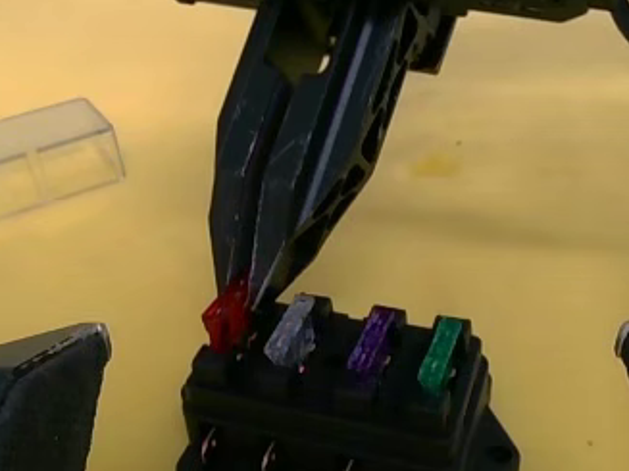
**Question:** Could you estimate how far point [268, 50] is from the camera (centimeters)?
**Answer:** 17.7 cm

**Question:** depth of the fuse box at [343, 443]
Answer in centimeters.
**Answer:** 15.5 cm

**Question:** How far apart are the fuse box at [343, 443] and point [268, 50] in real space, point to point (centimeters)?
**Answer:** 8.9 cm

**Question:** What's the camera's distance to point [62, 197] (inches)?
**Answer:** 11.6 in

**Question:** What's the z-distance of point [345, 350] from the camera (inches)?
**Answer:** 6.5 in

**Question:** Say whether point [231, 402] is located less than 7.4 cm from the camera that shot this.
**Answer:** no

